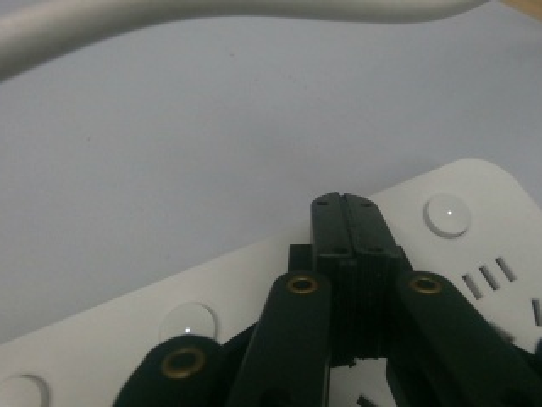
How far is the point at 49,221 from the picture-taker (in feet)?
0.492

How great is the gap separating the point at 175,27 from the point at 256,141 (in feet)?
0.293

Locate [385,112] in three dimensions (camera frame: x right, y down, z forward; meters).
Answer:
(0.057, -0.045, 0.178)

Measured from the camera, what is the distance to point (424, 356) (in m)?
0.056

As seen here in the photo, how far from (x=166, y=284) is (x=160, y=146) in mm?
79

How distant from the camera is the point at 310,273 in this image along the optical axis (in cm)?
7.4

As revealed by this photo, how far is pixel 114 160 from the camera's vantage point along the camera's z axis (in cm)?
16.4

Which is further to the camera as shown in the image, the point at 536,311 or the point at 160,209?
the point at 160,209

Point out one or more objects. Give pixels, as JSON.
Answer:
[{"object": "cable", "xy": [151, 21]}]

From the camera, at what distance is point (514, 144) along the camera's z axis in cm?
16.9

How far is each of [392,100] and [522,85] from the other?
76 mm

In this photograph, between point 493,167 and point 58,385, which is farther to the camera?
point 493,167

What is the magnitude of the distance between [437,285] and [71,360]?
0.092 metres

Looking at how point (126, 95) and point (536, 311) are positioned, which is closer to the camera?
point (536, 311)

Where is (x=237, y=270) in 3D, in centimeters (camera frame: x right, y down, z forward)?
(-0.9, 2.0, 10.9)

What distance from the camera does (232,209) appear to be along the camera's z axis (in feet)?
0.500

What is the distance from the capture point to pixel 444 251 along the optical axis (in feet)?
0.365

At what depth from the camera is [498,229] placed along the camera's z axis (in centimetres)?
11.4
